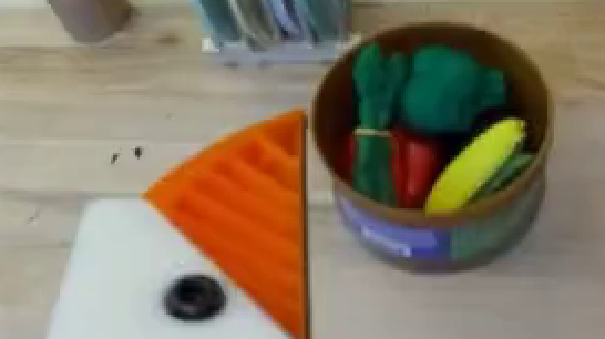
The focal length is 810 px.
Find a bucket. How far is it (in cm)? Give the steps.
Position in the image: (448, 240)
Opposite edges: (433, 23), (433, 269)
Size in the image = 269 - 23 = 246 px
Physical size ≈ 15.1 cm
Depth = focal length × physical size / size in the image = 810 × 15.1 / 246 = 49.7 cm
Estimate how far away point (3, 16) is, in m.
0.731
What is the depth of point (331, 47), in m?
0.618
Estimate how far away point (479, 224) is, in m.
0.450
